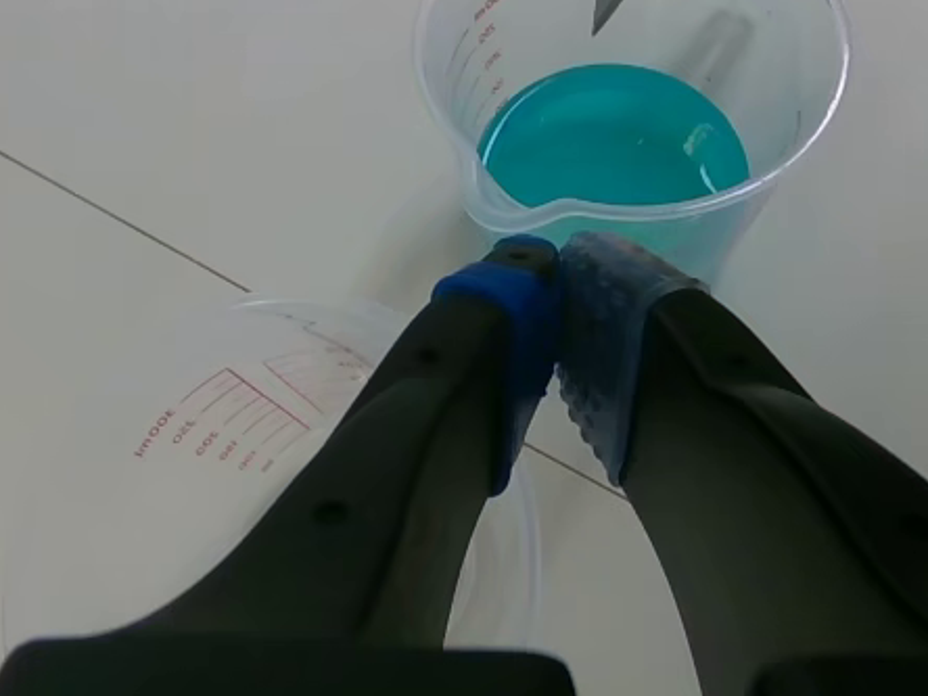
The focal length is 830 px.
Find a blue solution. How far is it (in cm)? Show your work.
Position in the image: (594, 132)
Edge pixels: (481, 137), (734, 133)
Apparent size = sqrt((734 - 481)^2 + (137 - 133)^2) = 253 px
Real size ≈ 7.5 cm
Distance from the camera = focal length * real size / apparent size = 830 * 7.5 / 253 = 24.6 cm
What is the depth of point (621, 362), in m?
0.110
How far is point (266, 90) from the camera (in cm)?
30.6
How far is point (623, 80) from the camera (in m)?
0.256
